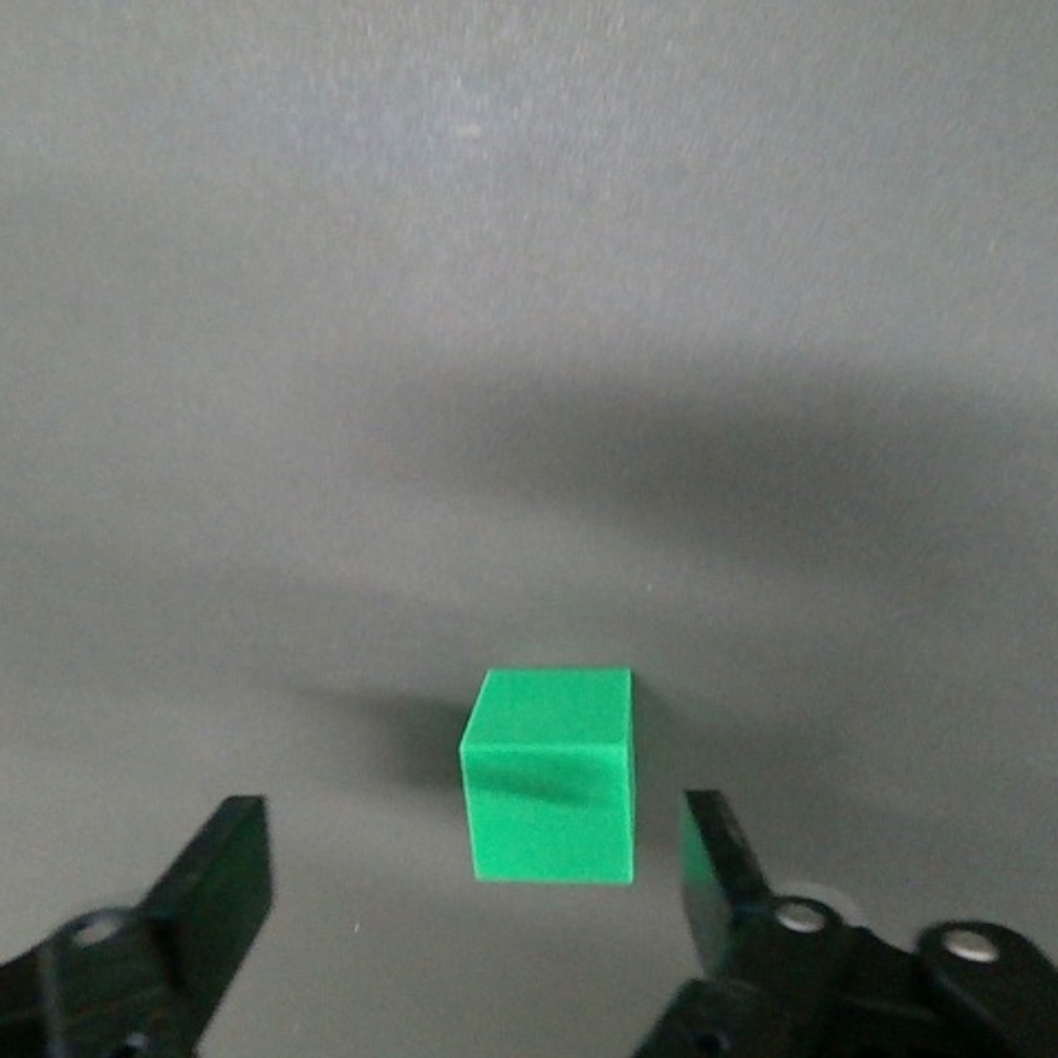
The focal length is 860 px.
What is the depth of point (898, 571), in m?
0.185
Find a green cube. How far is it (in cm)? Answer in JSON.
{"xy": [547, 743], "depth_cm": 17.4}
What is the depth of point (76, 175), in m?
0.182
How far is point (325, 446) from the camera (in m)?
0.194
